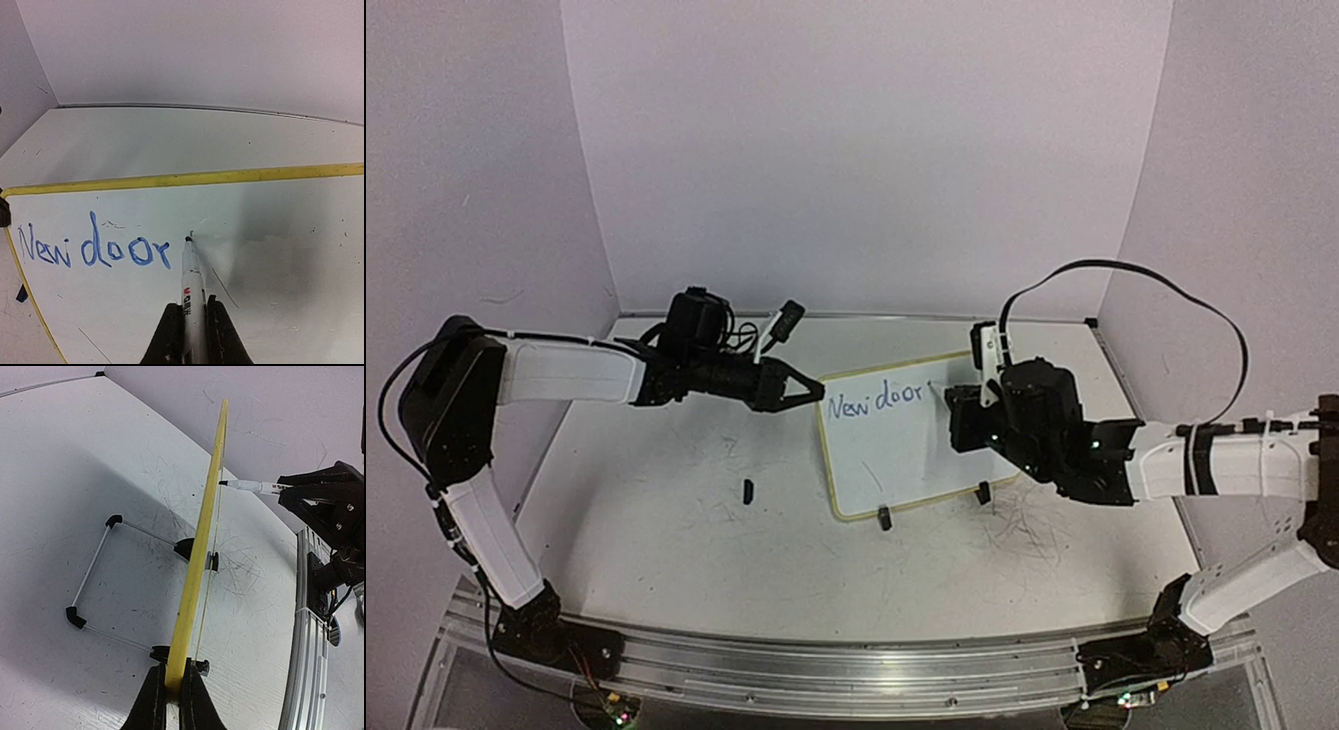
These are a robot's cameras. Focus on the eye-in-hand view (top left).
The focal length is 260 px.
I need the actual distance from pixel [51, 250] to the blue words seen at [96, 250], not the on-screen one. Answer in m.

0.044

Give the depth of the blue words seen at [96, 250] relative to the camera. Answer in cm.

16.6

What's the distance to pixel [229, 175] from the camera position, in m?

0.133

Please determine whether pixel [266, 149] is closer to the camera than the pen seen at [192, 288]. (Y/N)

N

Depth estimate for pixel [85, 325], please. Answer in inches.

7.5

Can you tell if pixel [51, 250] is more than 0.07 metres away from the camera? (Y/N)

Y

